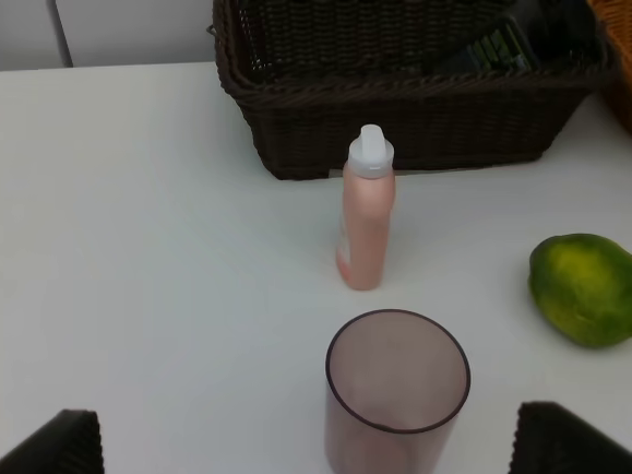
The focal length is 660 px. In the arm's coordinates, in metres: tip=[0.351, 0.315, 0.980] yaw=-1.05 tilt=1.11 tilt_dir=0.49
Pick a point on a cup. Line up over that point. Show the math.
Cup: pixel (397, 405)
Going straight down, the gripper lands: below the image
Error right in the image ≈ 0.078 m
Error up in the image ≈ 0.133 m
Image right, in the arm's axes = (cos(yaw), sin(yaw)) = (cos(-1.05), sin(-1.05)) = (0.498, -0.867)
Image up, in the arm's axes = (-sin(yaw), cos(yaw)) = (0.867, 0.498)
Move = error right × image right + error up × image up = 0.078 × (0.498, -0.867) + 0.133 × (0.867, 0.498) = (0.154, -0.001) m
Target = tip + move = (0.351, 0.315) + (0.154, -0.001) = (0.505, 0.314) m
Length of the move = √(0.154² + (-0.001)²) = 0.154 m
Lined up before moving (within 0.02 m)? 0.154 ≥ 0.02, so no
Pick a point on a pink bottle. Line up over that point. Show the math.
Pink bottle: pixel (369, 218)
Going straight down, the gripper lands: below the image
Error right in the image ≈ 0.062 m
Error up in the image ≈ 0.237 m
Image right, in the arm's axes = (cos(yaw), sin(yaw)) = (cos(-1.05), sin(-1.05)) = (0.498, -0.867)
Image up, in the arm's axes = (-sin(yaw), cos(yaw)) = (0.867, 0.498)
Move = error right × image right + error up × image up = 0.062 × (0.498, -0.867) + 0.237 × (0.867, 0.498) = (0.236, 0.064) m
Target = tip + move = (0.351, 0.315) + (0.236, 0.064) = (0.587, 0.379) m
Length of the move = √(0.236² + 0.064²) = 0.245 m
Lined up before moving (within 0.02 m)? 0.245 ≥ 0.02, so no
